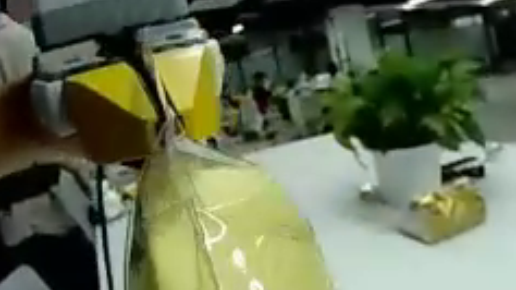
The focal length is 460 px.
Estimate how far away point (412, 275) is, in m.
0.641
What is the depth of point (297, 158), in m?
1.755
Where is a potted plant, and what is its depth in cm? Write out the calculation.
Pixel: (406, 110)
Edge pixels: (383, 58), (439, 164)
Apparent span = √((439 − 383)² + (164 − 58)²) = 120 px
Physical span ≈ 24.5 cm
Depth = focal length × physical span ÷ apparent span = 460 × 24.5 ÷ 120 = 93.9 cm
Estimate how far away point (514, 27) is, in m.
5.066
